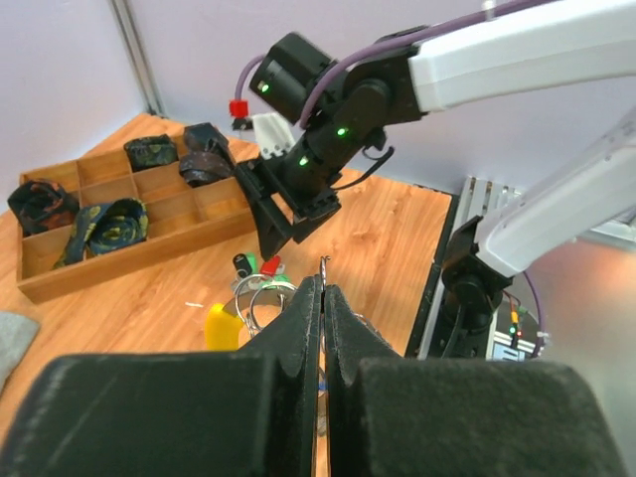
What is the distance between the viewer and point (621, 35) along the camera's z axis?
0.246 metres

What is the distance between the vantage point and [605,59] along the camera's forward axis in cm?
25.7

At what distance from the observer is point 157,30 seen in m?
0.772

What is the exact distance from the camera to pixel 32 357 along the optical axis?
49.1 centimetres

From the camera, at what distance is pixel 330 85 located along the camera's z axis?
1.162ft

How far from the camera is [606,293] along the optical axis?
57.5cm

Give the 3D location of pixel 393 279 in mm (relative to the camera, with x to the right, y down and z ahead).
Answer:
(103, 56, 582)

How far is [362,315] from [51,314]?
43.2 centimetres

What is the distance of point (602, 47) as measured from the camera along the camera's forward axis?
253mm

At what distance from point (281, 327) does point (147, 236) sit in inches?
23.38

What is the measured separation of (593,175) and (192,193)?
21.49 inches

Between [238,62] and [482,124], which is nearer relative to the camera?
[482,124]

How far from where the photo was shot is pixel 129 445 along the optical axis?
0.030m

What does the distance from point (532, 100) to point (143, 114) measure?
79.1cm

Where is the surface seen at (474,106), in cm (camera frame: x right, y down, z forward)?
(25.4, -22.8, 65.1)

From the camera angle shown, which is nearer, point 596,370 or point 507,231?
point 507,231

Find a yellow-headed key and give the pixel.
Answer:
[221,324]

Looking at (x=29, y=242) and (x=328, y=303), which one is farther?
(x=29, y=242)
